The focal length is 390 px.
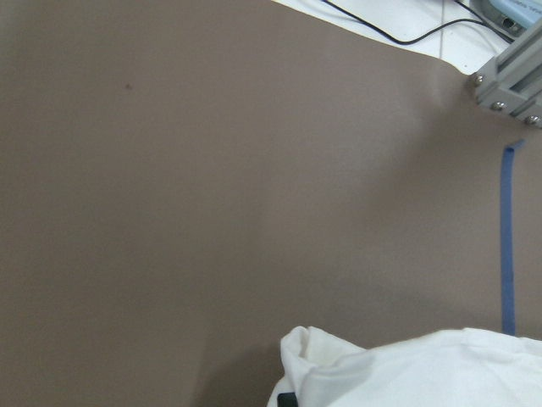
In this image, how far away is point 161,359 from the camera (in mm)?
196

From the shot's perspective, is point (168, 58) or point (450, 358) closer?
point (450, 358)

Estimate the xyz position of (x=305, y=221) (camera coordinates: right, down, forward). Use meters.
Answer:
(0.021, 0.010, 0.243)

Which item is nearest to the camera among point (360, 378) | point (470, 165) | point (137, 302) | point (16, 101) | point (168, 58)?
point (360, 378)

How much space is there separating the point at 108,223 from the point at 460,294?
217 millimetres

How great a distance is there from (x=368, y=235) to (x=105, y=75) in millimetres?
194

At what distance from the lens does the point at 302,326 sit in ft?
0.71

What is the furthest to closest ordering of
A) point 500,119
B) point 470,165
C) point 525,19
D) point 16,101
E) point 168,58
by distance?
point 525,19
point 500,119
point 470,165
point 168,58
point 16,101

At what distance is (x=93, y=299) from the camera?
19.9cm

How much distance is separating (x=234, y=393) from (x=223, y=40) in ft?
0.74

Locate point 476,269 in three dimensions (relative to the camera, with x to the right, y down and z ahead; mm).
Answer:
(136, 42, 261)

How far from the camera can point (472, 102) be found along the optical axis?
0.32 meters

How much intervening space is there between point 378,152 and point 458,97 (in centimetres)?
9.7

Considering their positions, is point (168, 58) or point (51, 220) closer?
point (51, 220)

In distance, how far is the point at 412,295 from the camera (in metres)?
0.24

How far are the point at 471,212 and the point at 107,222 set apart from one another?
238 mm

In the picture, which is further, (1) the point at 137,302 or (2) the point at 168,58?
(2) the point at 168,58

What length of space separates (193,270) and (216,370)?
0.05m

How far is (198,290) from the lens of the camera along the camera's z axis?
0.21m

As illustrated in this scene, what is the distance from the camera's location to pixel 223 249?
224 mm

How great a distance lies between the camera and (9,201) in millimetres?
206

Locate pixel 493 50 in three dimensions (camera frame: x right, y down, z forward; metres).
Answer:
(0.296, -0.207, 0.523)

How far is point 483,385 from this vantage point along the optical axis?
209 mm
